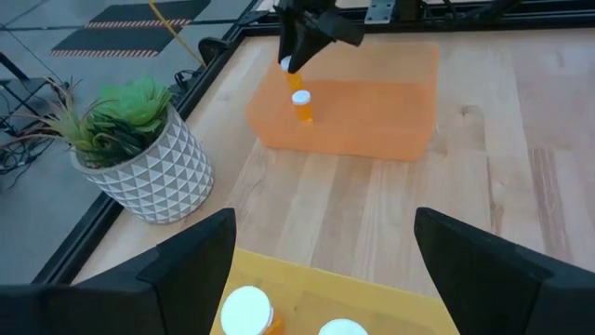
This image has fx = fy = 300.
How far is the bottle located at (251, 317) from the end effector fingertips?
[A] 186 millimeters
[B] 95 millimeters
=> A
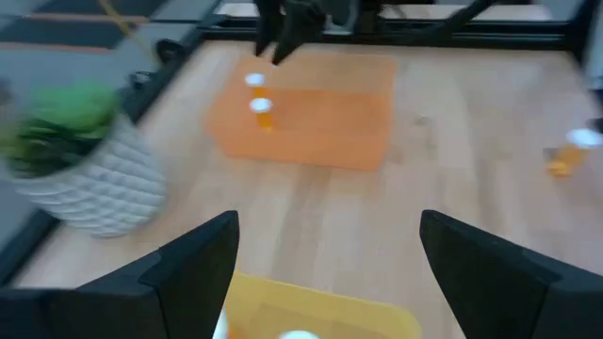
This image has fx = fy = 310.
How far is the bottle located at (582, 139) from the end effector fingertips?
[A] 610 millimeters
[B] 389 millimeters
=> B
